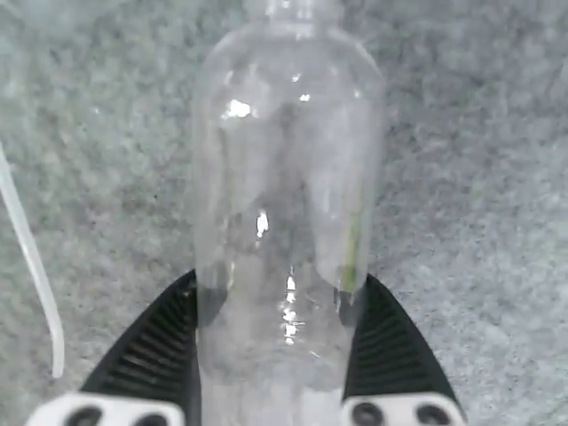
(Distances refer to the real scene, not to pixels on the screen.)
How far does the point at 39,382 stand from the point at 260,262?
0.090 metres

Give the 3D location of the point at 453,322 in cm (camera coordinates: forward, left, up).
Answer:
(13.7, -5.5, -3.7)

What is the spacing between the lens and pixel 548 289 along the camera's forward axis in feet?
0.441

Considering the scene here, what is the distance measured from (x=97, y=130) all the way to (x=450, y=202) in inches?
4.04

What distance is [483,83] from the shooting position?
10.9 centimetres

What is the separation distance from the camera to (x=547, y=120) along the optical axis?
11.4cm

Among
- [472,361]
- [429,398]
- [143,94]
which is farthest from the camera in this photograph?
[472,361]

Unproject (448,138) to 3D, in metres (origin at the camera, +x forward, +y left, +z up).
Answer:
(0.114, -0.044, 0.021)

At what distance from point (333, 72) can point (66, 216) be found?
0.085m

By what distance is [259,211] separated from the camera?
109 millimetres

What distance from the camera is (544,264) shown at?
13.1 centimetres

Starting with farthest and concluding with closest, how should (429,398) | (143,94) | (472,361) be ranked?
(472,361) → (143,94) → (429,398)

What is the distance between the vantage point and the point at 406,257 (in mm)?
127

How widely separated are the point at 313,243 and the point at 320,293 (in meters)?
0.016

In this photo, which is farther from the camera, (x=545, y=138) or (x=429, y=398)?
(x=545, y=138)

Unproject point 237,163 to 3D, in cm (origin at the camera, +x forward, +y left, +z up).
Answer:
(10.4, 1.4, 1.3)

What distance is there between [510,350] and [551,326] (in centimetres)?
1.6

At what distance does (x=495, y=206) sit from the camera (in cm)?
12.2

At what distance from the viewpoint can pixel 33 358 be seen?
131 mm

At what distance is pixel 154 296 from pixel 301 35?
8.8 centimetres

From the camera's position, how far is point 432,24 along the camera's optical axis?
0.103 meters

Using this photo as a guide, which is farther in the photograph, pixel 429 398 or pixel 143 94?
pixel 143 94
